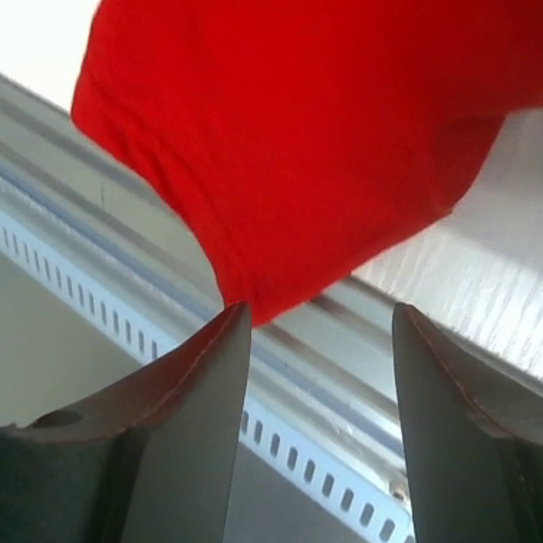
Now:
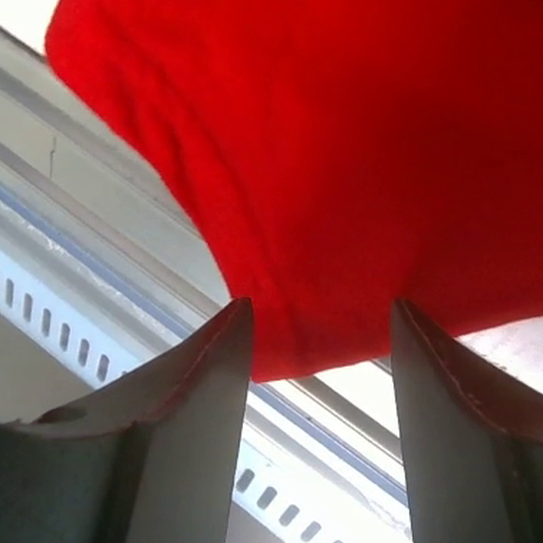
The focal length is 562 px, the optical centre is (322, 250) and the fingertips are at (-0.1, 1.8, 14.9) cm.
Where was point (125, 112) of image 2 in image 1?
[123, 149]
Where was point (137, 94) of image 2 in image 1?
[127, 135]
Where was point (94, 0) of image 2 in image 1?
[86, 80]
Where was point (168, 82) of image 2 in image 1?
[144, 124]
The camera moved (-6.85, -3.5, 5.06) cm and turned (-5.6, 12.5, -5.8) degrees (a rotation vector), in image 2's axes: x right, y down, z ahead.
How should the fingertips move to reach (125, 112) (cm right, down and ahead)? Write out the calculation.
In image 1: (123, 149)
Lens distortion: small
With the camera's turn undone = (123, 149) rotated by (5.6, -12.5, 5.8) degrees = (-20, 47)
Disparity in x = -20 - 125 = -145 px
Pixels from centre = -20 - 322 = -342 px
Depth = (focal length * move right - pixels from centre * move ahead) / disparity = (562 * (-6.85) - (-342) * 5.06) / (-145) = (-3849.7 - (-1730.52)) / (-145) = -2119.18 / (-145) = 14.6 cm
Right of the camera = (x - centre x) * depth / focal length = (125 - 322) * 14.6 / 562 = -5.1 cm
Down from the camera = (y - centre y) * depth / focal length = (112 - 250) * 14.6 / 562 = -3.6 cm
Offset = (right, down, depth) - fingertips = (-5.1, -3.6, 14.6) - (-0.1, 1.8, 14.9) = (-5.0, -5.4, -0.3) cm
Between the fingers? no
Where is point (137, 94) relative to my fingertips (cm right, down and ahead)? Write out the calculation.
In image 1: (127, 135)
Lens distortion: small
With the camera's turn undone = (127, 135) rotated by (5.6, -12.5, 5.8) degrees = (-14, 31)
Disparity in x = -14 - 137 = -151 px
Pixels from centre = -14 - 322 = -336 px
Depth = (focal length * move right - pixels from centre * move ahead) / disparity = (562 * (-6.85) - (-336) * 5.06) / (-151) = (-3849.7 - (-1700.16)) / (-151) = -2149.54 / (-151) = 14.2 cm
Right of the camera = (x - centre x) * depth / focal length = (137 - 322) * 14.2 / 562 = -4.7 cm
Down from the camera = (y - centre y) * depth / focal length = (94 - 250) * 14.2 / 562 = -3.9 cm
Offset = (right, down, depth) - fingertips = (-4.7, -3.9, 14.2) - (-0.1, 1.8, 14.9) = (-4.6, -5.7, -0.7) cm
Between the fingers? no
